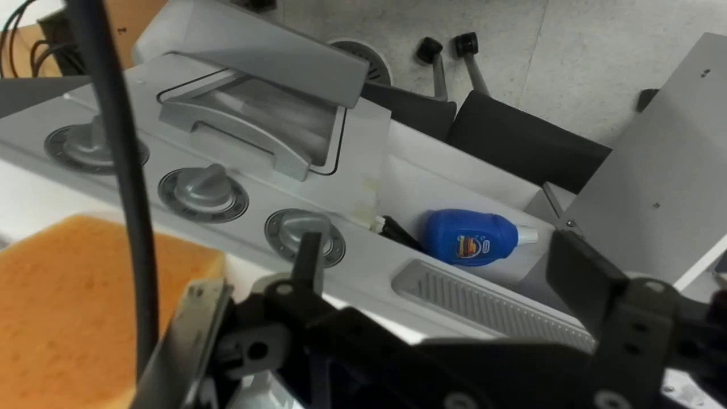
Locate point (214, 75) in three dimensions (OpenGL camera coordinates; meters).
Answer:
(-0.154, 0.134, -0.430)

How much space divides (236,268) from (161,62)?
11.02 inches

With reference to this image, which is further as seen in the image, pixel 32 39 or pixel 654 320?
pixel 32 39

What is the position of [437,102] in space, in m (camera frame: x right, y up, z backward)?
(0.114, 0.161, -0.652)

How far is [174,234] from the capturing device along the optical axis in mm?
246

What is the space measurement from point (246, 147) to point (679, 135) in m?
0.382

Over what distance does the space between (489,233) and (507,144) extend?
0.210m

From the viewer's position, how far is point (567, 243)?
0.482 ft

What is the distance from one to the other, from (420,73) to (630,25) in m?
0.485

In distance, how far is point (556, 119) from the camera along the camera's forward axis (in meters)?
1.094

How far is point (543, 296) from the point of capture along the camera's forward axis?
18.52 inches

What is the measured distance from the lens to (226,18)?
418mm

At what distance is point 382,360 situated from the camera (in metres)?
0.081

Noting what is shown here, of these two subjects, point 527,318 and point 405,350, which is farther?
point 527,318

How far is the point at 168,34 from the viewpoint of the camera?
441 mm

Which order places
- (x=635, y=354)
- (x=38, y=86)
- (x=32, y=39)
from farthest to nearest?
(x=32, y=39)
(x=38, y=86)
(x=635, y=354)

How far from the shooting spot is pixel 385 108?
58.5cm

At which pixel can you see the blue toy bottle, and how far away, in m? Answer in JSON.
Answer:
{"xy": [468, 238], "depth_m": 0.481}
